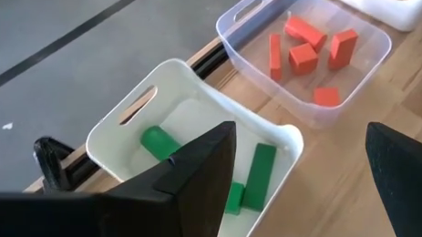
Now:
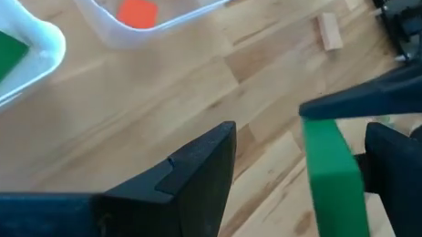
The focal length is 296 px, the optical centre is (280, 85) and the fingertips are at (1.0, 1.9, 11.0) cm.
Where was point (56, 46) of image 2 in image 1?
[293, 140]
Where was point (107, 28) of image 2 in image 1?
[312, 116]
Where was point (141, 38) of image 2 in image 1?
[336, 114]
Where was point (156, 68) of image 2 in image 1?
[354, 132]
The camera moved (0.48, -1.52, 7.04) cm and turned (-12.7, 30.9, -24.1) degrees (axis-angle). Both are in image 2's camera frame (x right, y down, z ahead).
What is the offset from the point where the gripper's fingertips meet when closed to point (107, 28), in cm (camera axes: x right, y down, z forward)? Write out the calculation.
In image 1: (312, 116)
Lens distortion: small, but the point shifts too little to triangulate reliably
Depth ≈ 26.5 cm
Right of the camera ≈ -15.7 cm
Down from the camera ≈ -5.1 cm
From the fingertips = (right, down, depth) - fingertips = (-15.7, -5.1, 26.5) - (1.0, 1.9, 11.0) = (-16.7, -7.0, 15.5) cm
If I closed now, would that point be between the fingertips? no
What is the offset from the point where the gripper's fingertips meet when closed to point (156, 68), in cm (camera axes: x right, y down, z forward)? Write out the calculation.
In image 1: (354, 132)
Lens distortion: small
With the camera's turn undone = (354, 132) rotated by (12.7, -30.9, 24.1) degrees = (182, 59)
Disparity in x = 182 - 156 = 26 px
Pixels from centre = 182 - 280 = -98 px
Depth = (focal length × move right - pixels from centre × move ahead) / disparity = (296 × 0.48 - (-98) × 7.04) / 26 = (142.08 - (-689.92)) / 26 = 832 / 26 = 32.0 cm
Right of the camera = (x - centre x) × depth / focal length = (156 - 280) × 32.0 / 296 = -13.4 cm
Down from the camera = (y - centre y) × depth / focal length = (68 - 85) × 32.0 / 296 = -1.8 cm
From the fingertips = (right, down, depth) - fingertips = (-13.4, -1.8, 32.0) - (1.0, 1.9, 11.0) = (-14.4, -3.7, 21.0) cm
If I closed now, would that point be between the fingertips? no
